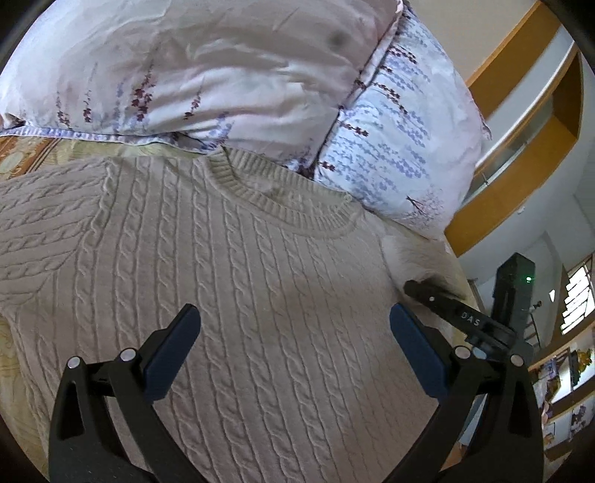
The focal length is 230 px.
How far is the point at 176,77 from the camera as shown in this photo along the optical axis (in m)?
0.152

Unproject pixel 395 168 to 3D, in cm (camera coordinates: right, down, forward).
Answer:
(14.9, -11.3, 30.8)

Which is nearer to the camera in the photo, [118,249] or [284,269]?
[118,249]

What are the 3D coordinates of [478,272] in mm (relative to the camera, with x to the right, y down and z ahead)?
(2994, 479, 2868)

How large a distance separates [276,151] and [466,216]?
5.782 ft

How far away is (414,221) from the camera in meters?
0.392

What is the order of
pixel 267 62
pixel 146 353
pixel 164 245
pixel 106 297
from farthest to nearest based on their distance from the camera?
pixel 267 62, pixel 164 245, pixel 106 297, pixel 146 353

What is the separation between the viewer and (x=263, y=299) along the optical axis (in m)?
0.173

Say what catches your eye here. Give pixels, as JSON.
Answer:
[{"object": "patterned bedsheet", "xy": [33, 155]}, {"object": "cream cable-knit sweater", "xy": [237, 282]}]

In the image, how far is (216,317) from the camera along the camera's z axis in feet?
0.473

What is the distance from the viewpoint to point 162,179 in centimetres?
17.8

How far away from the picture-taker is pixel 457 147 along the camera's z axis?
1.062 ft

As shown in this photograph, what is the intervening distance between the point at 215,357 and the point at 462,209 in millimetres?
1908

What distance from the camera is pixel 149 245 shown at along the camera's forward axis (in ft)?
0.466

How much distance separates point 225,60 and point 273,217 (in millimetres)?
173

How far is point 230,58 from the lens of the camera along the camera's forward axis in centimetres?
16.2
